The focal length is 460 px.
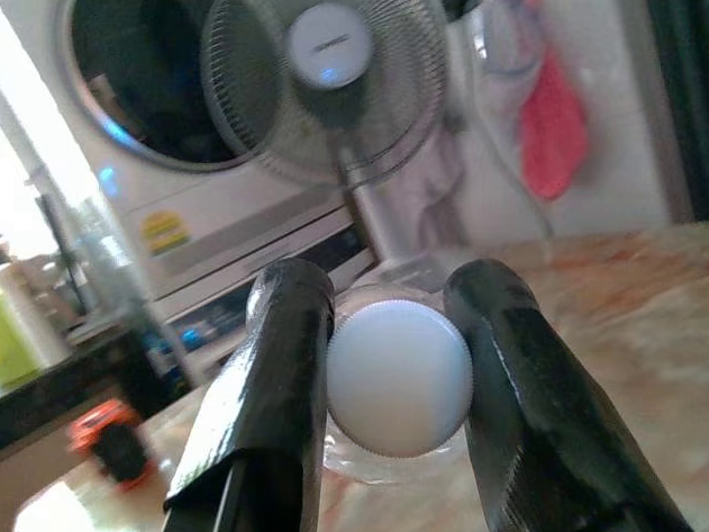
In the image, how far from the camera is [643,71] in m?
0.749

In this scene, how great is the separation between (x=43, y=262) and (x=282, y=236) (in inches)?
21.30

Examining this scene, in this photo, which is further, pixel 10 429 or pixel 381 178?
pixel 10 429

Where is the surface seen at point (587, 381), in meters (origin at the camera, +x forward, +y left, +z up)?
(0.063, -0.032, -0.016)

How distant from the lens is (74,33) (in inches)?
35.59

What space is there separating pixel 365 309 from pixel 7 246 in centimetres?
123.1

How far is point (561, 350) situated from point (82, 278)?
3.795ft

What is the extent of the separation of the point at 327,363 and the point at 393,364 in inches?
0.46

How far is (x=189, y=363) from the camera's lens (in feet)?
3.258

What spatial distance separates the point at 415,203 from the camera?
109.5 cm

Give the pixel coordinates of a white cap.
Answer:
(399,378)

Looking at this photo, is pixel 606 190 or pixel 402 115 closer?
pixel 402 115

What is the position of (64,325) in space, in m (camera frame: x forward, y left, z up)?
(1.030, 0.651, -0.134)

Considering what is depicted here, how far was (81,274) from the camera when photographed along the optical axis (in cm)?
103.1

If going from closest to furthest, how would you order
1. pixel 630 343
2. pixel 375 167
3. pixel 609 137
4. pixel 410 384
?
1. pixel 410 384
2. pixel 630 343
3. pixel 375 167
4. pixel 609 137

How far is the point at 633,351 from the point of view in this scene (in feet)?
1.387

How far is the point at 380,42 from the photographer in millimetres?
636

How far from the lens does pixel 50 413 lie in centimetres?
93.6
